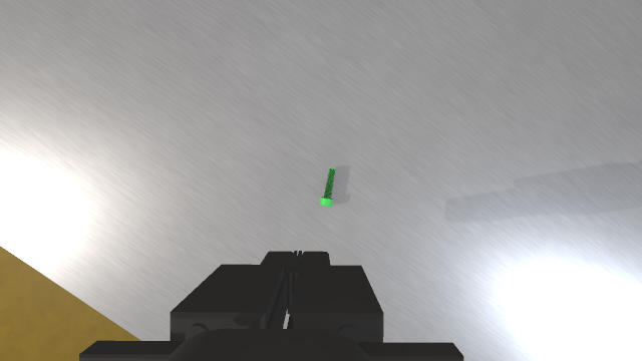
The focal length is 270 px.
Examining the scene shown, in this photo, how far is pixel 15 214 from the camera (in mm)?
196

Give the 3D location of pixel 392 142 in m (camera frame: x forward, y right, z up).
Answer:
(0.204, 0.054, 0.028)

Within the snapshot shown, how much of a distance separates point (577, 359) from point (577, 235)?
10.0 centimetres

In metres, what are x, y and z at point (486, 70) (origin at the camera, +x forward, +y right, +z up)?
(0.204, 0.124, 0.082)

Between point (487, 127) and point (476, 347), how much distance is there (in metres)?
0.17

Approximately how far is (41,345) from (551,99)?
1.79 m

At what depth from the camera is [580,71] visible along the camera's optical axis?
0.21 meters

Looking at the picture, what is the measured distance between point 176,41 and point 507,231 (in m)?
0.28

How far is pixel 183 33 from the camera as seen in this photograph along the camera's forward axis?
19.5 cm

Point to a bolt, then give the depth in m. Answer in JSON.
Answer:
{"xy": [328, 190], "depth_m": 0.196}

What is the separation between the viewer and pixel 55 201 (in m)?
0.20

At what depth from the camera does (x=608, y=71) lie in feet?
0.68

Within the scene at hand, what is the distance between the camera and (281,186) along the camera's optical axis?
0.664 ft

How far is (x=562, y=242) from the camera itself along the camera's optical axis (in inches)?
8.35

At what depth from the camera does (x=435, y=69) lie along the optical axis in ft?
0.67
